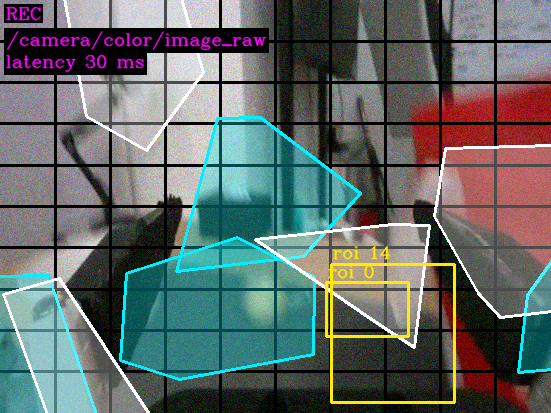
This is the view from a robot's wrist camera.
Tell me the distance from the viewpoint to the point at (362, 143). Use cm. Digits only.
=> 256.6
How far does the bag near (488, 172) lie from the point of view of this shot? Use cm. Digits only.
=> 18.4
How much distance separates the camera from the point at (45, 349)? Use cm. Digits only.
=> 6.0
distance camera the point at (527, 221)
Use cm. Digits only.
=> 16.7
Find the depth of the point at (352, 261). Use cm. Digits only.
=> 71.1
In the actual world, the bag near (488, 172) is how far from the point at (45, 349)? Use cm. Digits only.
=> 23.1
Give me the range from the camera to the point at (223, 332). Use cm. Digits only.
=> 49.4
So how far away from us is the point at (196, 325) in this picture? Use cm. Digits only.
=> 51.2
